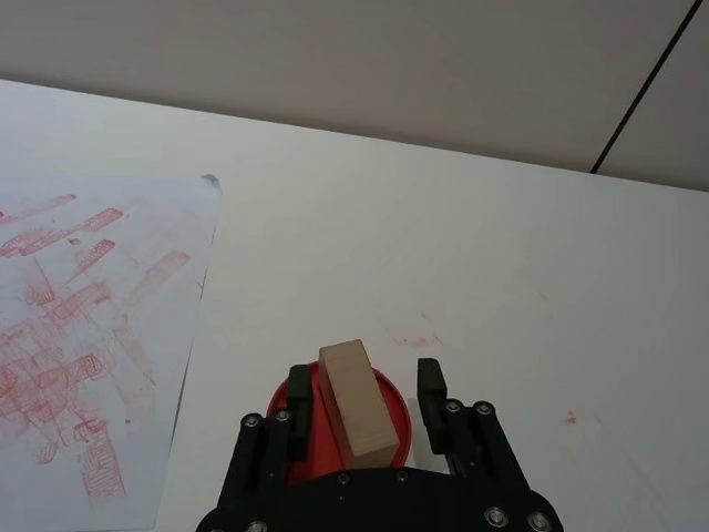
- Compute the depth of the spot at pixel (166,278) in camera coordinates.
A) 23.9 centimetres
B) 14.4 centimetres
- A
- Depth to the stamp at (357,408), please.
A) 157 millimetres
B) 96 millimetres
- A
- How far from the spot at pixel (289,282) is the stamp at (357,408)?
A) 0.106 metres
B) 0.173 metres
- A
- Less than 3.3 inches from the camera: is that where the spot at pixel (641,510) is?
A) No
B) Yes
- A
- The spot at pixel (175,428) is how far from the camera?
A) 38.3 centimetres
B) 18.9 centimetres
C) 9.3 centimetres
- B
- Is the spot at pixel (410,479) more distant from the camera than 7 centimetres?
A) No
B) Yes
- B
